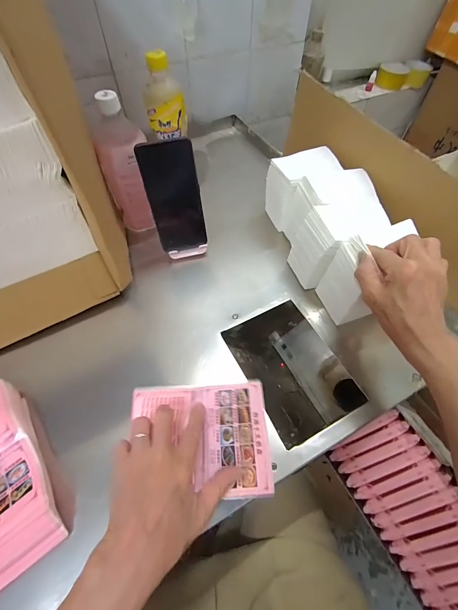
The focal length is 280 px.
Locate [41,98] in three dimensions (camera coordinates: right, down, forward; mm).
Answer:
(-154, -170, 226)

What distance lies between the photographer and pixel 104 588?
8.38 inches

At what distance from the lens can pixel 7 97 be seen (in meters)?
0.291

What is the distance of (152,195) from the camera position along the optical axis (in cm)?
40.1

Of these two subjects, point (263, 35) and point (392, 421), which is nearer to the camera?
point (392, 421)

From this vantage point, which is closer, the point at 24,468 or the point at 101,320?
the point at 24,468

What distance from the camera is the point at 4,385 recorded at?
33.5 cm

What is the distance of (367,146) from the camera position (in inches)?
16.18

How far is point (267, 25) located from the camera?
1.927 feet

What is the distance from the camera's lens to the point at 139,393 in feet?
1.145

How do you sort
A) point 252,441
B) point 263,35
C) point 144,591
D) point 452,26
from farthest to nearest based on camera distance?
point 452,26 > point 263,35 > point 252,441 > point 144,591

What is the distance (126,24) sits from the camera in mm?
494

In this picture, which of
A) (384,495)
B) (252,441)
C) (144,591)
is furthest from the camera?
(384,495)

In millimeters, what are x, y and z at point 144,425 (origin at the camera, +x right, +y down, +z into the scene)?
(-88, 124, 284)

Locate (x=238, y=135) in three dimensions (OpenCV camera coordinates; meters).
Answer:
(0.025, -0.433, 0.702)

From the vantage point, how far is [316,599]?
36.0 cm

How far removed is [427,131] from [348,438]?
1.109 metres

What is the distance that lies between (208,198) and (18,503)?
1.723ft

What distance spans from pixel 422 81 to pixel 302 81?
0.758 m

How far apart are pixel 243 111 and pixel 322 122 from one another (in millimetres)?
321

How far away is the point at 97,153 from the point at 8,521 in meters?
0.451

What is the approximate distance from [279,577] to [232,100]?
0.917 m

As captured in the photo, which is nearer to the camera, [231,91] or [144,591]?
[144,591]
